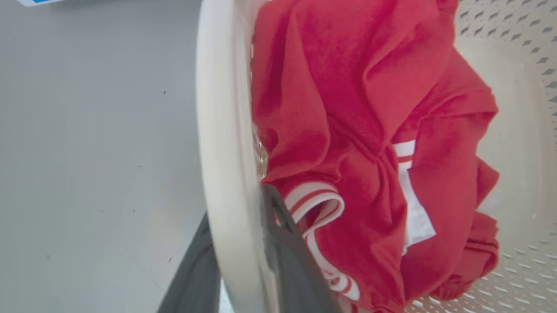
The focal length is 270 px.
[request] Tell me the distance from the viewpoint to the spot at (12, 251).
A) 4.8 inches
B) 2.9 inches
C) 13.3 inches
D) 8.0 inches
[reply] D
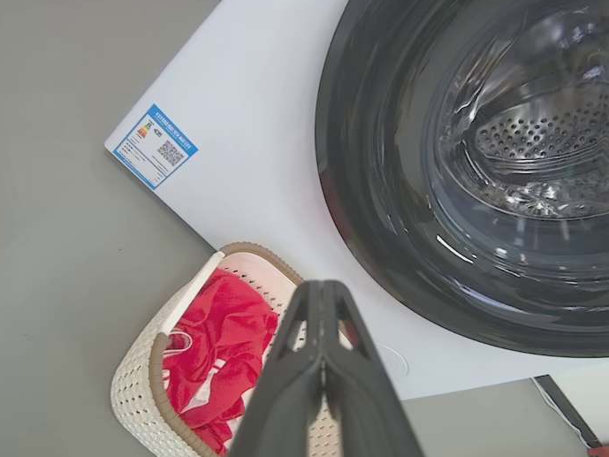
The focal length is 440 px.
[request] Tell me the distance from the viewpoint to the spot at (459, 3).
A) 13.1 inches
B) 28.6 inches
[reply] A
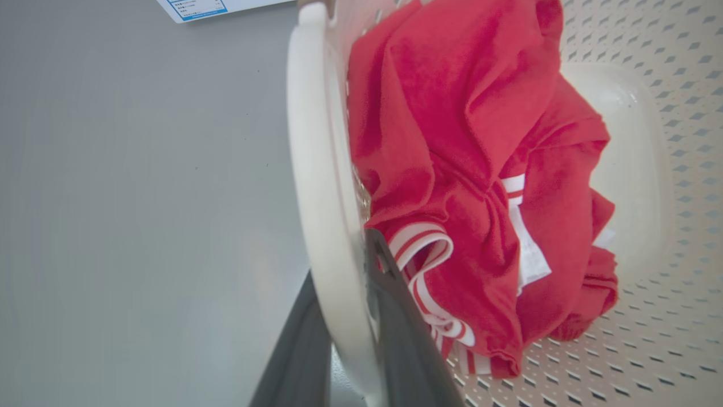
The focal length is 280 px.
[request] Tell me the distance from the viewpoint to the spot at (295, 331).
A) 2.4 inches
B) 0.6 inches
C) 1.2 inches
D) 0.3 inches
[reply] A
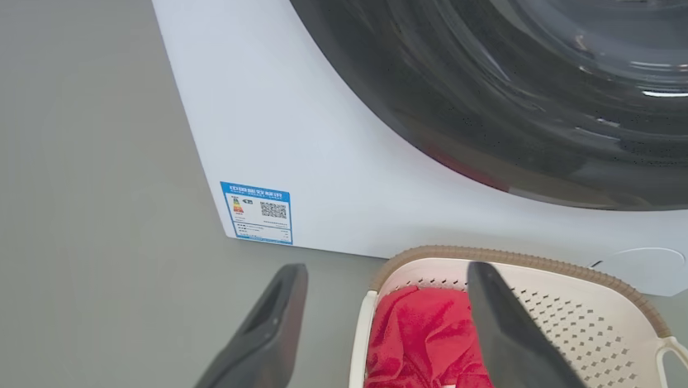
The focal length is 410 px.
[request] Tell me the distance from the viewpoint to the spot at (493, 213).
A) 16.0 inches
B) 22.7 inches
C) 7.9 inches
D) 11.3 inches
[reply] A
